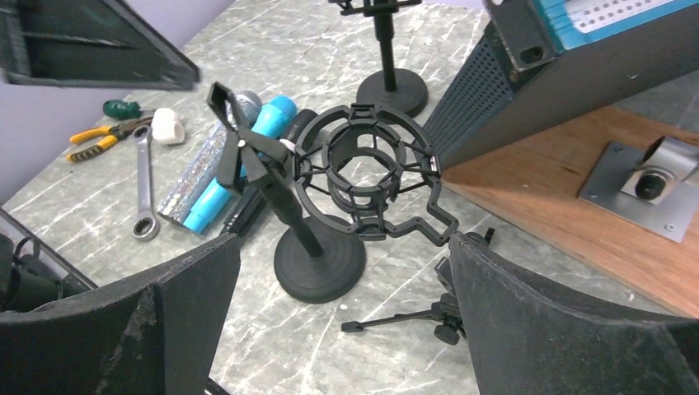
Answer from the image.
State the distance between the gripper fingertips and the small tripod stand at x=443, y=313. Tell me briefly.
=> 20.4 cm from the fingertips.
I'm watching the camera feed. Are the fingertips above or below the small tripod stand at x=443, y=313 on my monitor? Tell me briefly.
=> The fingertips appear above the small tripod stand at x=443, y=313 in the photo.
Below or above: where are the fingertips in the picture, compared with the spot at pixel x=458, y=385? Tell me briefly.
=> In the picture, the fingertips are above the spot at pixel x=458, y=385.
